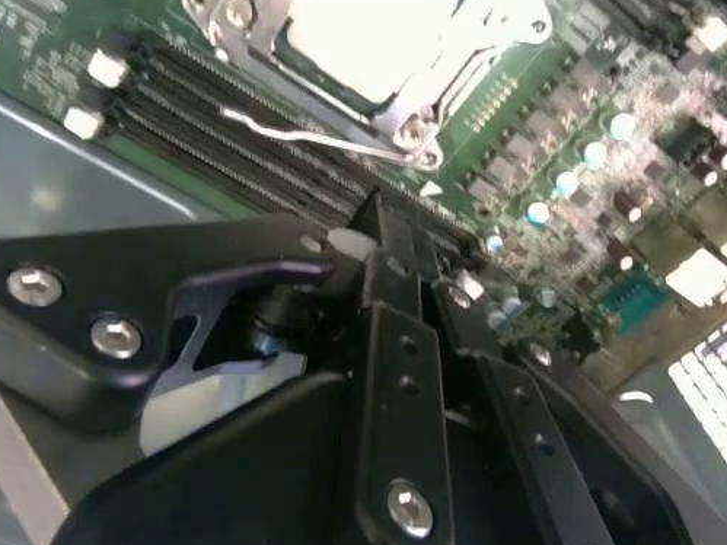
Q: how far away is the spot at (63,510) from the camera in this shot
[cm] Format: JSON
A: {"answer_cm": 6.3}
Q: how far away is the loose retention lever @ (311,140) from the camera in this shot
[cm] Format: JSON
A: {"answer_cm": 20.6}
Q: how far away is the spot at (491,82) from the camera in this shot
[cm] Format: JSON
A: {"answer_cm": 19.8}
